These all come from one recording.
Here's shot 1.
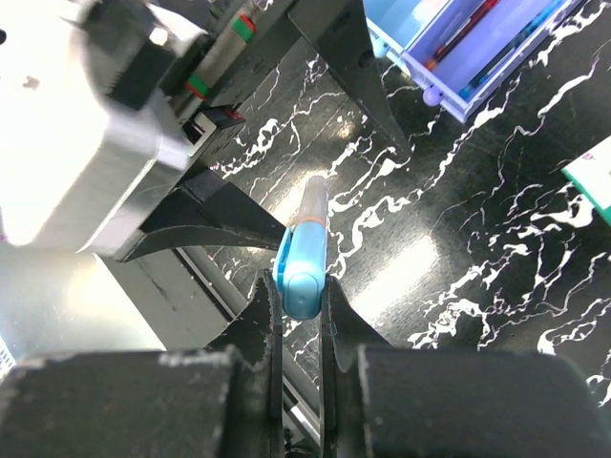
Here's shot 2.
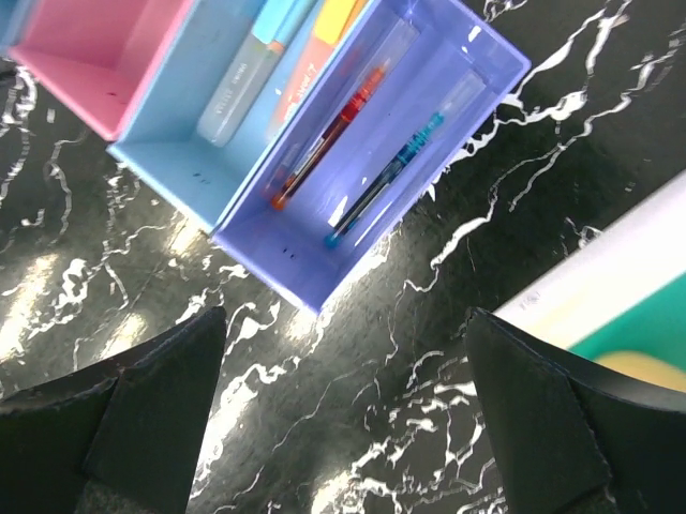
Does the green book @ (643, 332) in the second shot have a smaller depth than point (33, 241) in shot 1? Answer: no
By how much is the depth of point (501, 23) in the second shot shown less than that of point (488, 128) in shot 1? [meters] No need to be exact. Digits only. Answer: 0.13
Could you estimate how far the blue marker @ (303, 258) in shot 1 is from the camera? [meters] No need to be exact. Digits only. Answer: 0.13
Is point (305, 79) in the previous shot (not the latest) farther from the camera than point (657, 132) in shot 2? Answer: yes
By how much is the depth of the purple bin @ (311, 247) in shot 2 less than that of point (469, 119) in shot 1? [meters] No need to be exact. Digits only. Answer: 0.09
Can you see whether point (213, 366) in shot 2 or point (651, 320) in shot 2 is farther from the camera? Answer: point (651, 320) in shot 2
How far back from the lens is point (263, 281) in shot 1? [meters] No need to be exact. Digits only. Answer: 0.13
